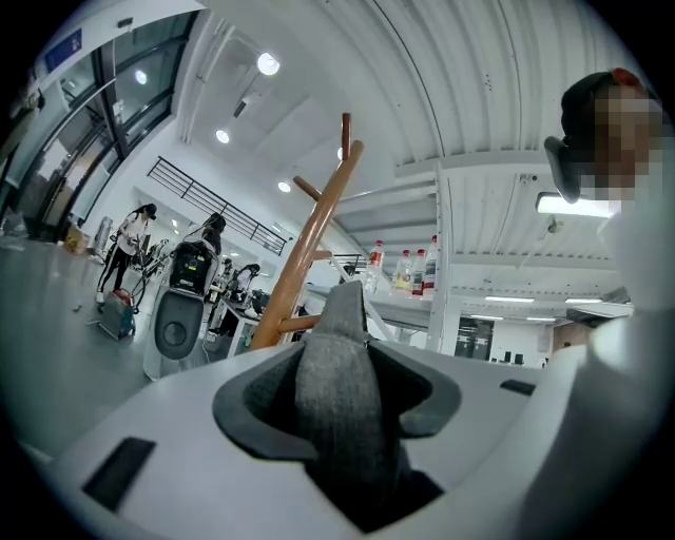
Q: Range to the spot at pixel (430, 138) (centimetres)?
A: Maybe 109.0 centimetres.
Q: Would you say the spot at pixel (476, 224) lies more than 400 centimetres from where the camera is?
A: no
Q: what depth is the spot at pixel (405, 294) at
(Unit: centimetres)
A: I'd say 48.4 centimetres.
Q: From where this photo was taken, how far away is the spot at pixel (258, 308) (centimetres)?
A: Looks like 213.6 centimetres.
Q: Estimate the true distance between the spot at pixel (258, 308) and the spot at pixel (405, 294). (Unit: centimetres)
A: It's about 220.5 centimetres.
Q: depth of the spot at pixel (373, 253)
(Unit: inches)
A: About 25.7 inches.
